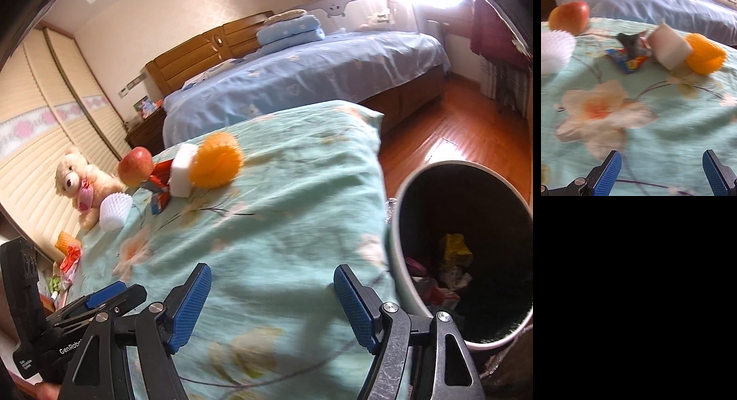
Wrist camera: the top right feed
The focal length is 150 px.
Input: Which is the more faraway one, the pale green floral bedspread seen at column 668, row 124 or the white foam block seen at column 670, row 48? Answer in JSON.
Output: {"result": "white foam block"}
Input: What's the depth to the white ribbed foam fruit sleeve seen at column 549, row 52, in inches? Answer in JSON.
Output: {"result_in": 6.5}
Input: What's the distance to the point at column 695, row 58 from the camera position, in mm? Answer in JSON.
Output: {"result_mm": 203}
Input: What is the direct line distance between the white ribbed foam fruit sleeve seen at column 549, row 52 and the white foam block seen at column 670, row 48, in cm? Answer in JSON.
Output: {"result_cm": 16.2}
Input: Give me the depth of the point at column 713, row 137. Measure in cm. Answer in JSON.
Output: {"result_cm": 14.5}
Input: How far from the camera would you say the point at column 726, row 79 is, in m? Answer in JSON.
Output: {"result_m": 0.229}
